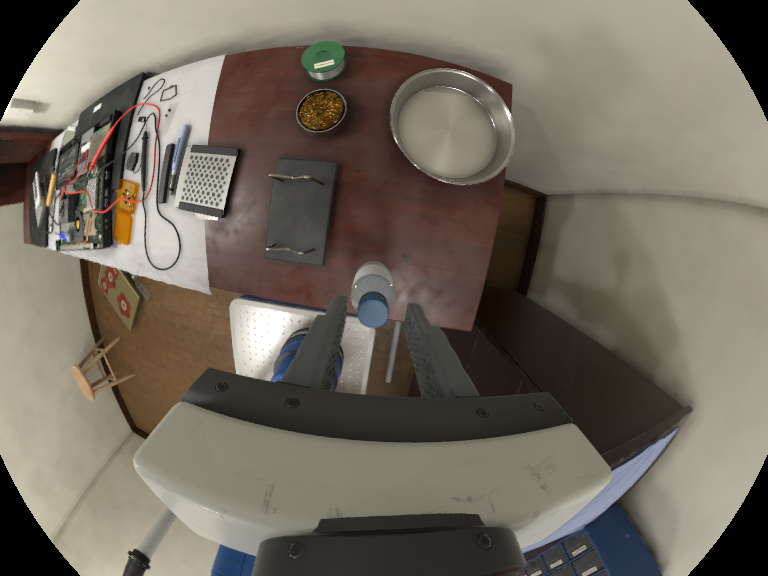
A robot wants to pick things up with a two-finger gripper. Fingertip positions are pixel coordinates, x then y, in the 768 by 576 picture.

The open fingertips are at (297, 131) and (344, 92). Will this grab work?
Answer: Yes

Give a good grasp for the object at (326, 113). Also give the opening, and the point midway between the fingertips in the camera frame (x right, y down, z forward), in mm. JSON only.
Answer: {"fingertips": [[293, 130], [353, 101]], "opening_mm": 81, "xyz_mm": [-74, -210, 251]}

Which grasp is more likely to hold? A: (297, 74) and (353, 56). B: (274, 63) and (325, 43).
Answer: A

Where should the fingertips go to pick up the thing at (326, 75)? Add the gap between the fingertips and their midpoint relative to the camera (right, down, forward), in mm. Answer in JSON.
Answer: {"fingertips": [[298, 73], [352, 57]], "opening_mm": 74, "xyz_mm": [-76, -288, 229]}

